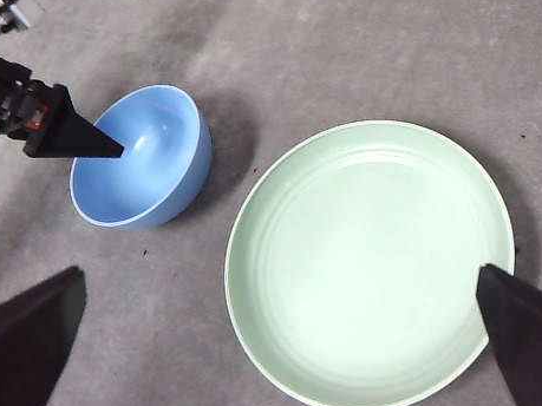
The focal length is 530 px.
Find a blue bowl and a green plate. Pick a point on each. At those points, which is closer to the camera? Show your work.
Blue bowl: at (144, 188), depth ≈ 49.2 cm
Green plate: at (361, 238), depth ≈ 37.9 cm
Comparison: 37.9 < 49.2
Closer: green plate
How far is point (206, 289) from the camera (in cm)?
42.1
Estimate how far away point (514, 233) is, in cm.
34.2
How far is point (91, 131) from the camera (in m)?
0.459
